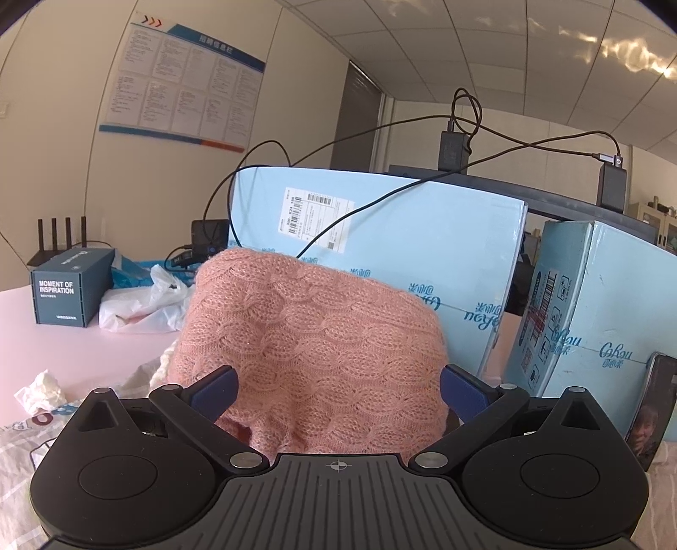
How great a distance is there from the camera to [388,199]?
389 millimetres

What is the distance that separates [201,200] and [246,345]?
7.082 feet

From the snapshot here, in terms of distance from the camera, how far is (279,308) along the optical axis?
198mm

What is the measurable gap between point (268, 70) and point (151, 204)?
143.4 centimetres

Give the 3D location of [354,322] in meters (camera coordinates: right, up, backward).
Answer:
(0.010, -0.021, -0.213)

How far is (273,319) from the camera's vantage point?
19.6cm

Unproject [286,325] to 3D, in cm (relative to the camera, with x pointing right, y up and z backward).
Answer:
(-3.4, -2.2, -20.1)

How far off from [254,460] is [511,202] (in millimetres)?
350

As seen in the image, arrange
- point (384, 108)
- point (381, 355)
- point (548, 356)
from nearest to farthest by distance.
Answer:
point (381, 355) < point (548, 356) < point (384, 108)

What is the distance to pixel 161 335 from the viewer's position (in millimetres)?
443

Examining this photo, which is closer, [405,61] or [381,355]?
[381,355]

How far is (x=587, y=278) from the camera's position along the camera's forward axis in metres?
0.269

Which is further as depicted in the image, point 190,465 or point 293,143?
point 293,143

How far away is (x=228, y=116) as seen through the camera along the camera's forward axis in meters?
1.933

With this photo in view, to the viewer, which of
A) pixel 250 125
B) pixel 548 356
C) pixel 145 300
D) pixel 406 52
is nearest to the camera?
pixel 548 356

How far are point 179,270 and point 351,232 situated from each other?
15.84 inches

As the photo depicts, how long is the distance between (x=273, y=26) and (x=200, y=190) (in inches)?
60.75

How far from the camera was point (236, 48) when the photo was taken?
67.72 inches

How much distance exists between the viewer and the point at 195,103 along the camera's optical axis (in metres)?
1.664

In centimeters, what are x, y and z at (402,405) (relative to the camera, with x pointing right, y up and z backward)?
(4.0, -7.4, -19.3)

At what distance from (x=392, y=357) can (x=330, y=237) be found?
10.83 inches

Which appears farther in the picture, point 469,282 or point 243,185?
point 243,185

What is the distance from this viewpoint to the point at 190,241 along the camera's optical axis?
6.690 feet
